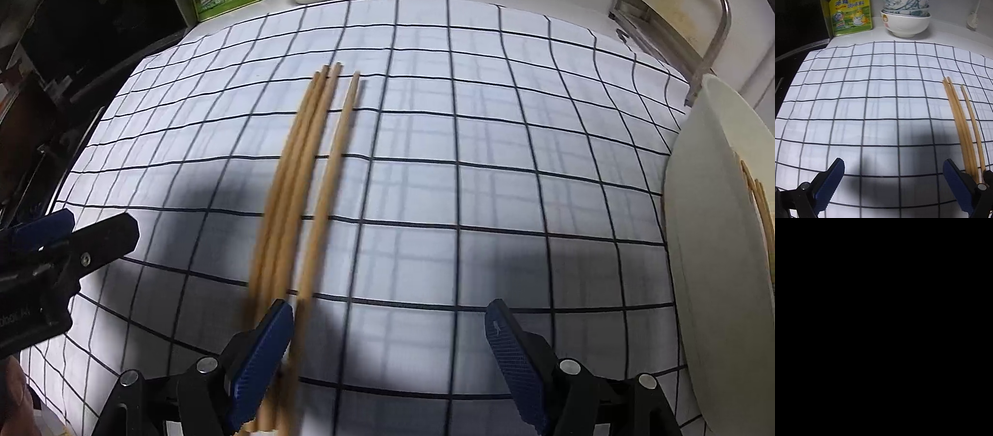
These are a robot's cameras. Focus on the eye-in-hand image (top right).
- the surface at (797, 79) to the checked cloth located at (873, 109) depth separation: 0.043 m
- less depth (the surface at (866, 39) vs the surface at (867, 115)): the surface at (867, 115)
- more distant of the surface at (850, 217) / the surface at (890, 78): the surface at (890, 78)
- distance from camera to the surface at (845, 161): 0.151 m
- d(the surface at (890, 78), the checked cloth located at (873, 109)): 0.070 m
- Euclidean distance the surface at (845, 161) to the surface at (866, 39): 0.314 m
